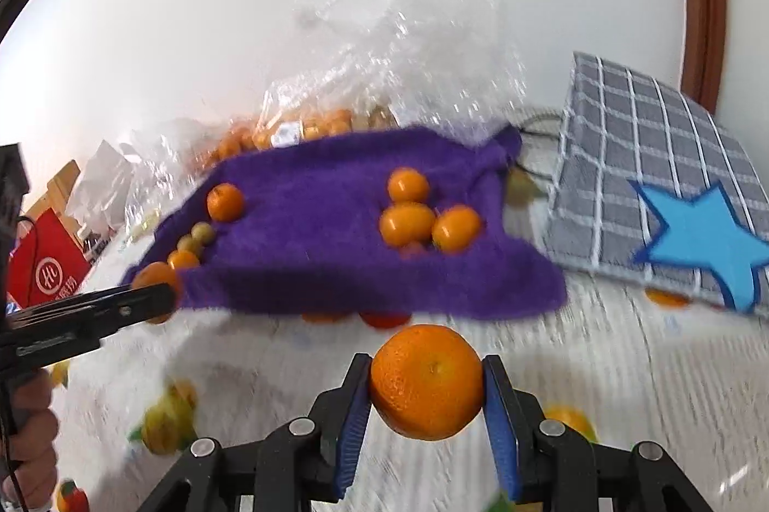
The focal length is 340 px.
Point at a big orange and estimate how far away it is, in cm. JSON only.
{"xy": [427, 381], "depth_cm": 10.0}
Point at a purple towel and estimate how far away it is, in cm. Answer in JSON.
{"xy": [306, 245], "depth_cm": 26.9}
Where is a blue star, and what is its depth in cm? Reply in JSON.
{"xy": [700, 233], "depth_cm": 20.0}
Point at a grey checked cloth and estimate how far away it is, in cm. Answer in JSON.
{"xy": [628, 127], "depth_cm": 27.9}
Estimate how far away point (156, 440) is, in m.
0.155
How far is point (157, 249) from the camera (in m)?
0.262
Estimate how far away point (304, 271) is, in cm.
20.3
